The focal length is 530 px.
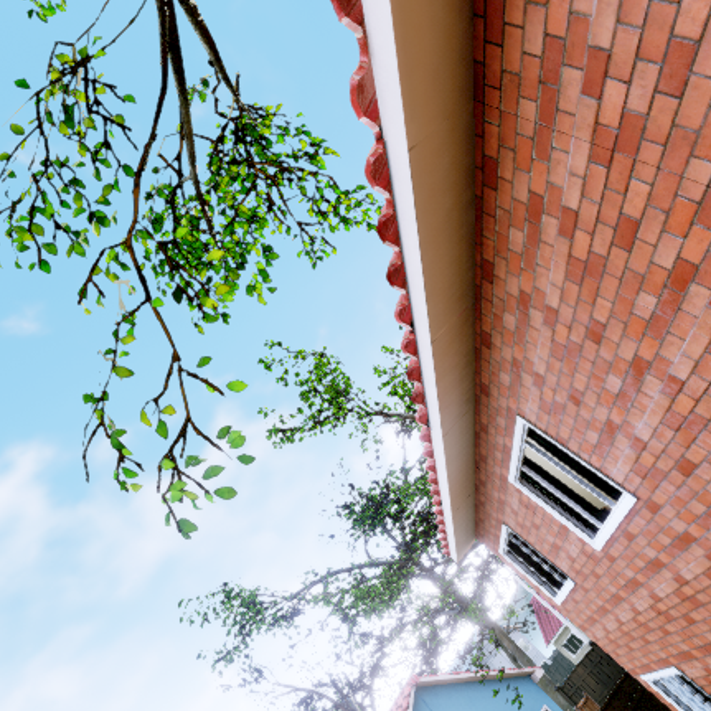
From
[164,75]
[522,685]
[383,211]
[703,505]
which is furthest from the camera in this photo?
[522,685]

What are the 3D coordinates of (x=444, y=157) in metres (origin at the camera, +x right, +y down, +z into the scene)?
(0.58, -1.29, 3.31)

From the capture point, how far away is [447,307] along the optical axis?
14.8ft

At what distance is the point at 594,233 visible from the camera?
10.5 feet

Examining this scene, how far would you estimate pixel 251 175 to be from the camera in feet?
26.7

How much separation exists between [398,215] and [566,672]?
61.2m

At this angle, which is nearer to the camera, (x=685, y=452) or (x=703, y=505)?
(x=685, y=452)

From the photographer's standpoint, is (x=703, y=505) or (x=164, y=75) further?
(x=164, y=75)

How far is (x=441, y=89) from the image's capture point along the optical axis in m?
2.94

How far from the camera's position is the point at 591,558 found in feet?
23.3

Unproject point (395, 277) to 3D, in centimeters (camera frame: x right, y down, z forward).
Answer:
(34, -66, 433)

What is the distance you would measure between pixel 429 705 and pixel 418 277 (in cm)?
2071

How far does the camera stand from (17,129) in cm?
467

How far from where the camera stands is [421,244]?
145 inches

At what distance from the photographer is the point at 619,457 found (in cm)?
480

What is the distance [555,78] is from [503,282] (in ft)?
6.02

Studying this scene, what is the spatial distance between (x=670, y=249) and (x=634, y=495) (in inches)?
121

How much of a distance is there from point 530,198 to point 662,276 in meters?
0.96

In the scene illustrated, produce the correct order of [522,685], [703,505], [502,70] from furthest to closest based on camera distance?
1. [522,685]
2. [703,505]
3. [502,70]

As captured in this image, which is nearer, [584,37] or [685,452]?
[584,37]

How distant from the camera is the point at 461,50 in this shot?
9.42 feet

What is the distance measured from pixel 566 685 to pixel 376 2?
31388 mm

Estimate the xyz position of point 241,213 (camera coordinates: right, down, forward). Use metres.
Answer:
(-1.91, -2.46, 9.05)
